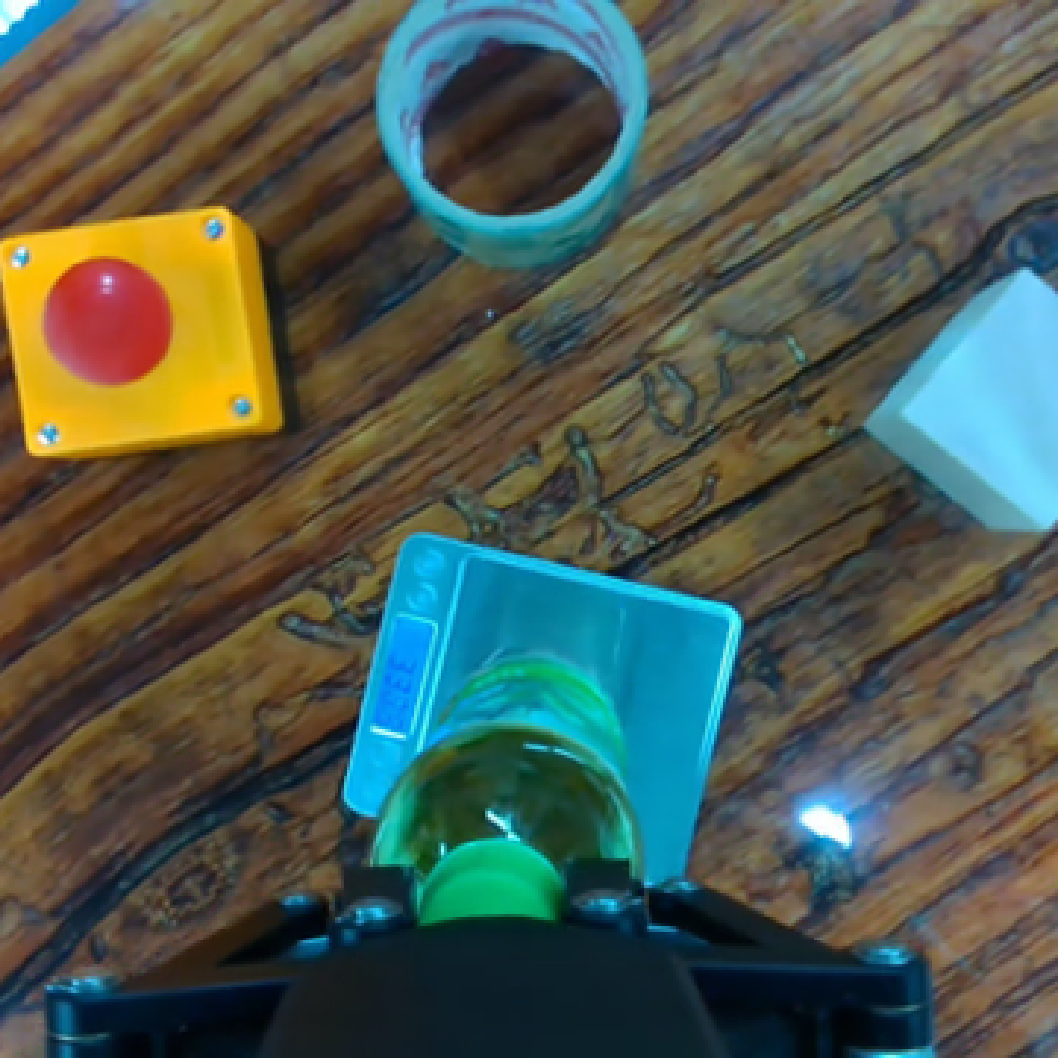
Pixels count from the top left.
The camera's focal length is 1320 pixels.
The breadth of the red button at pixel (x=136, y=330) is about 3.8 cm.
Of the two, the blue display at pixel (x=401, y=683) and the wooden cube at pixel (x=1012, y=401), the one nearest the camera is the wooden cube.
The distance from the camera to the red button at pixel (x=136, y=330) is 41.2 cm.
